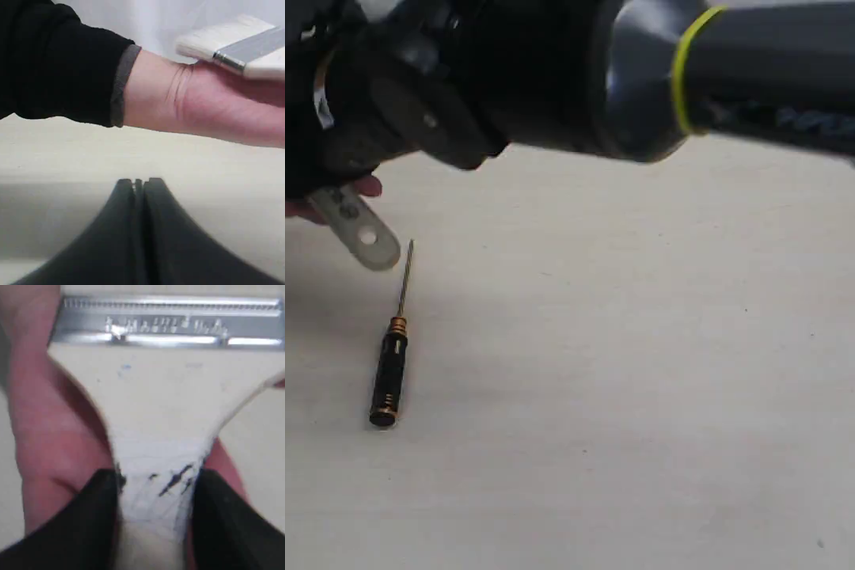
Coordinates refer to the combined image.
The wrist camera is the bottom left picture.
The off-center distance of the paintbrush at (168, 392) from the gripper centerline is 0.3 cm right.
